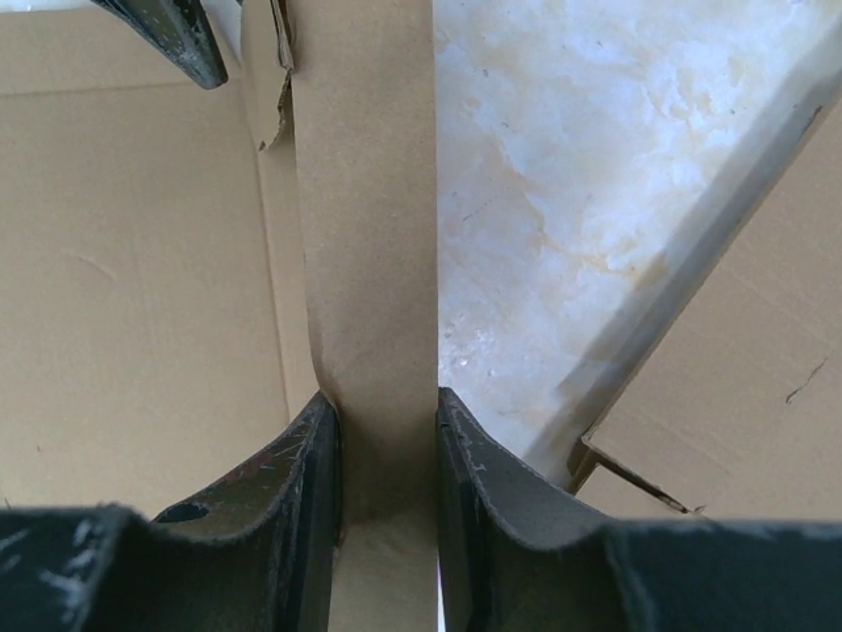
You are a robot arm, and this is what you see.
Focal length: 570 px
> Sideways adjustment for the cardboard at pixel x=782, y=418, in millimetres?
162 mm right.
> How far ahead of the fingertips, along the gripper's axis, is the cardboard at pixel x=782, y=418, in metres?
0.040 m.
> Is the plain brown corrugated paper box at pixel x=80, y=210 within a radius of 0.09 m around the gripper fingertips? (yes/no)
No.
